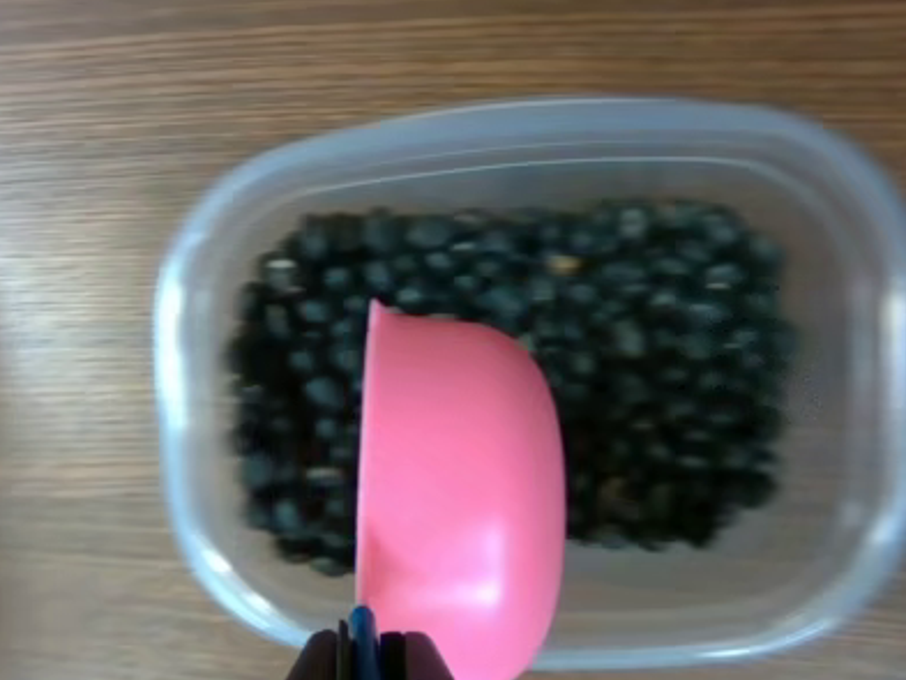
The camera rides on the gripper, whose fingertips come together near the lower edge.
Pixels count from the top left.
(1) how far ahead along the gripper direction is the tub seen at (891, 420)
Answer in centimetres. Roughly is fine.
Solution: 6 centimeters.
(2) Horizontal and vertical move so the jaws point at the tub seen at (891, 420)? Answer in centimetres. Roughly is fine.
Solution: 10 centimeters to the right, then 0 centimeters up.
